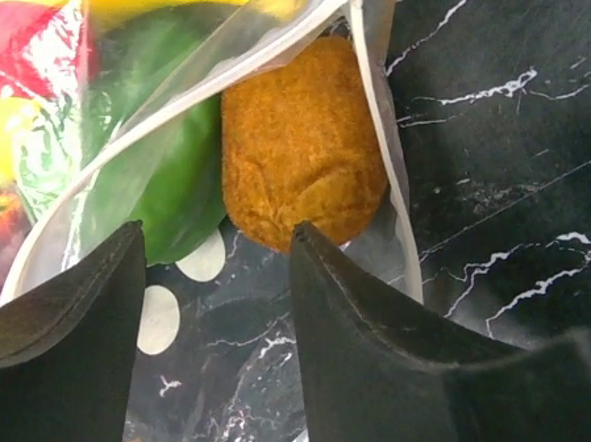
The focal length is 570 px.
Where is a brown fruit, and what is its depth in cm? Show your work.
Pixel: (302, 154)
Opposite edges: (222, 169), (372, 129)
Size in pixels = sqrt((372 - 222)^2 + (169 - 129)^2) = 155 px
Physical size: about 4.6 cm
Depth = focal length * physical size / size in pixels = 570 * 4.6 / 155 = 16.9 cm
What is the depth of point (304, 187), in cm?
15.6
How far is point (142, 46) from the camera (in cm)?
17.4
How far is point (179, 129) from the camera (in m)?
0.179
